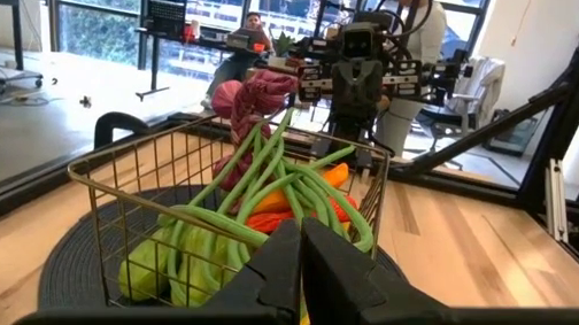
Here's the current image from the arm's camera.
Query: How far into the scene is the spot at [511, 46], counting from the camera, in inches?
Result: 146.1in from the camera.
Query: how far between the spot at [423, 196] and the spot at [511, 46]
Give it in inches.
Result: Estimated: 147.2in.
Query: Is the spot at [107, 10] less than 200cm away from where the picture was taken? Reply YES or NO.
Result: NO
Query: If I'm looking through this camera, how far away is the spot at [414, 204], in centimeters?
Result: The camera is 65.3cm from the spot at [414, 204].
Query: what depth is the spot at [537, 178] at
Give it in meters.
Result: 0.707m from the camera.
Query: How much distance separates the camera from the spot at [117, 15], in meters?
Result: The camera is 4.061m from the spot at [117, 15].
